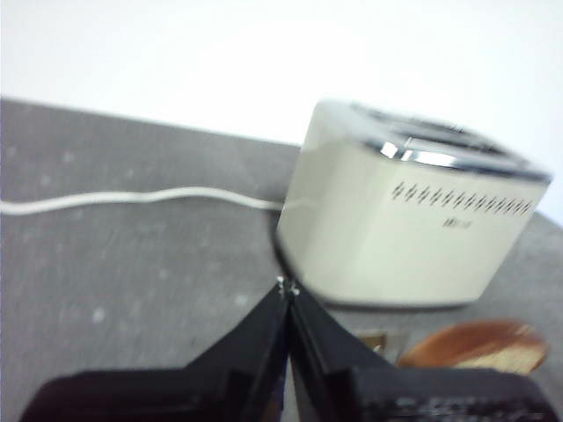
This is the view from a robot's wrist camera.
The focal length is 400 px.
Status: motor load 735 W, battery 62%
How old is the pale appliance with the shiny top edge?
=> I can't tell its age from a photo.
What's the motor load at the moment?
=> The motor load is 735 W.
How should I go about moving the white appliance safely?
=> Unplug it, let it cool down, then lift it by its sides with the cord kept clear.
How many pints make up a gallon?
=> Eight pints
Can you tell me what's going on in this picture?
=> A white toaster sits on a dark speckled surface with a white cord behind it, while a black gripper reaches in near a brown, bread-like item.
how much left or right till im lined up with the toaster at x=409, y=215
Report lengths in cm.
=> right by 10.9
